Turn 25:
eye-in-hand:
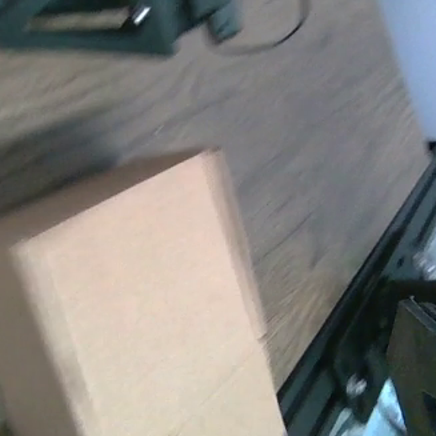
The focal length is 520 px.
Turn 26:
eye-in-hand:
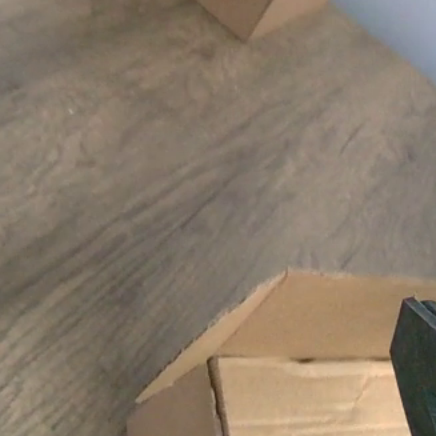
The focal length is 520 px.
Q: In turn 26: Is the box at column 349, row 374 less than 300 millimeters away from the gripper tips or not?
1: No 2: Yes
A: 2
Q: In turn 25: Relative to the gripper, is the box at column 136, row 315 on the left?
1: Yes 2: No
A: 1
